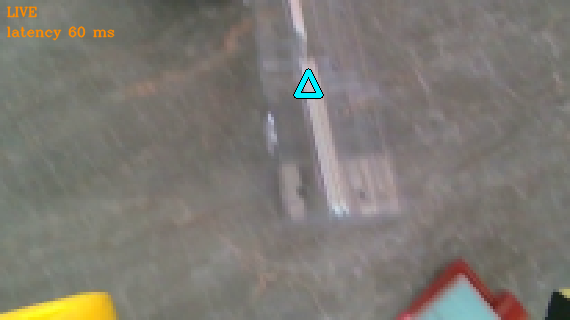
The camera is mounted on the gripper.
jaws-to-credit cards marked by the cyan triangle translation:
Left: 0.013 m / up: 0.001 m / forward: 0.162 m.
